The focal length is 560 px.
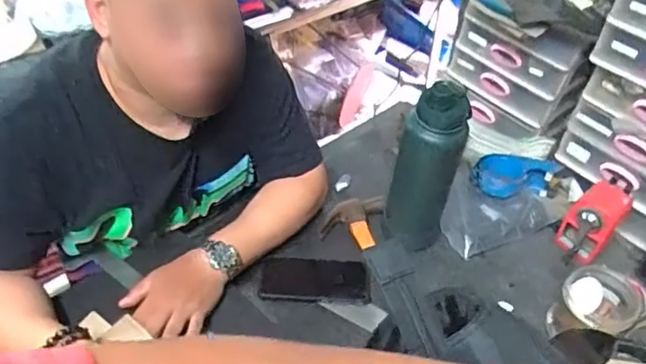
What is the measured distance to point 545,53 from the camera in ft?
3.423

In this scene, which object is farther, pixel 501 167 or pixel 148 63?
pixel 501 167

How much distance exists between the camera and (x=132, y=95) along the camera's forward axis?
0.767 meters

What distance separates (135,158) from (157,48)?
0.231 meters

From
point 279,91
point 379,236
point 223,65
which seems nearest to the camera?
point 223,65

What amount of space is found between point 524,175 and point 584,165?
0.102 metres

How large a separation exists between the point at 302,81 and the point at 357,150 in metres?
1.773

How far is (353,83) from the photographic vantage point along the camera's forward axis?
2673mm

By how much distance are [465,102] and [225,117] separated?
0.347 metres

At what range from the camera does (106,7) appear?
2.303 feet

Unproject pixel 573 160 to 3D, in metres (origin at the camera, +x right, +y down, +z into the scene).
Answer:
(0.451, -0.037, 0.994)

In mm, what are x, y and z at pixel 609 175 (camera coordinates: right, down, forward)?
(489, -10, 939)

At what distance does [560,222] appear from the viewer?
0.958m

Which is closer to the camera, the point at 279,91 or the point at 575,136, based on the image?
the point at 279,91

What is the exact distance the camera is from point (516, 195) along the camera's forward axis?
3.238 ft

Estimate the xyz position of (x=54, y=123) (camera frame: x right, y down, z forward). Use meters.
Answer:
(-0.383, -0.081, 0.815)

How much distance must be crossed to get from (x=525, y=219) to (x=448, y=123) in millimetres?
295

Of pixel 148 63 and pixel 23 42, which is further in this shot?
pixel 23 42

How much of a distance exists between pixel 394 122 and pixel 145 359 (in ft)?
3.011

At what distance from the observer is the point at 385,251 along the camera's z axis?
3.041 feet

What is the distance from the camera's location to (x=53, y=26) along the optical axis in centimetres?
186.0

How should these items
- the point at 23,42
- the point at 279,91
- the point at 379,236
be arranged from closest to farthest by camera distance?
the point at 279,91 < the point at 379,236 < the point at 23,42

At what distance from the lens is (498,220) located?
0.930 m
